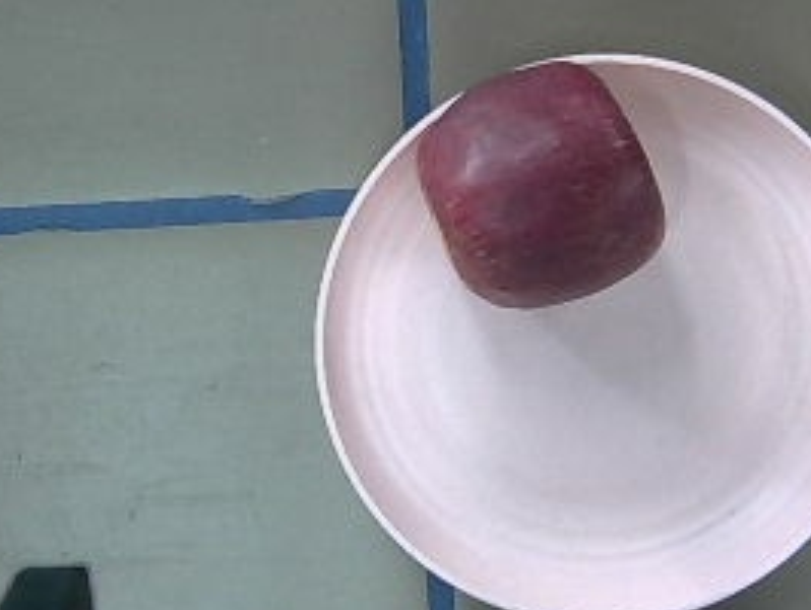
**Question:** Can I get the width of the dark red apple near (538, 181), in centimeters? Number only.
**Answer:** 6.4

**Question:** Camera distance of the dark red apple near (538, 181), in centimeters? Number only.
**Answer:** 42.7

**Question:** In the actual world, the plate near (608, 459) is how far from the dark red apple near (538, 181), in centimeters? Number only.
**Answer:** 13.3

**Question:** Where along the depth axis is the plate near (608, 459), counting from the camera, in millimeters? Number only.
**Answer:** 514

